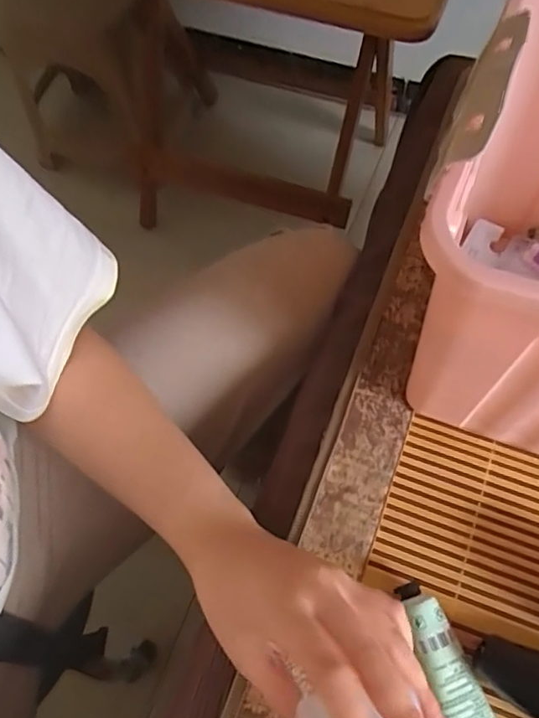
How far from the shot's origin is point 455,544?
34.7cm

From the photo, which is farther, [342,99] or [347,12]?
[342,99]

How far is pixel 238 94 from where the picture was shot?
1.248 metres

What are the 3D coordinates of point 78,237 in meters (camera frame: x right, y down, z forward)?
(-0.120, -0.073, 0.363)

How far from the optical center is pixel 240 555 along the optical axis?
293 millimetres

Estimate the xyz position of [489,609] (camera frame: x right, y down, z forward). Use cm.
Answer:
(13.4, 15.5, 32.7)

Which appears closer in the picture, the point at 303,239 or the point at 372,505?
the point at 372,505

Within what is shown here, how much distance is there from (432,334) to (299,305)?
17.3cm

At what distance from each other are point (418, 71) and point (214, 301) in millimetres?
838

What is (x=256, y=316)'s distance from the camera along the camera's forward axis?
1.542 ft

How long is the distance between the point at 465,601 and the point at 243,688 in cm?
14.4

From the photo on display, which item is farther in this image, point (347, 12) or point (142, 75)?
point (142, 75)

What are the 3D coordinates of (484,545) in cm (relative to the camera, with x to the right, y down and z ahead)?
(13.7, 12.1, 34.7)

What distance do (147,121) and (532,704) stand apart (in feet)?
3.205

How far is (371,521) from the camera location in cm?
35.1

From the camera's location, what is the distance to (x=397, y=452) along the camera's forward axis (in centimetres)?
37.4

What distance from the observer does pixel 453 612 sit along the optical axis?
326 mm

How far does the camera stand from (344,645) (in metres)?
0.241

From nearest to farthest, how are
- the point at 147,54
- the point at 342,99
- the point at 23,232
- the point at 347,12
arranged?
the point at 23,232 → the point at 347,12 → the point at 147,54 → the point at 342,99

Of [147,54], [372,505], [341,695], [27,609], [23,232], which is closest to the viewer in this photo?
[341,695]

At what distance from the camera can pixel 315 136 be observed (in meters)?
1.216

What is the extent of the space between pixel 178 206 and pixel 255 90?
385mm

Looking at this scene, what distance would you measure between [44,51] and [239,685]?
103.6cm
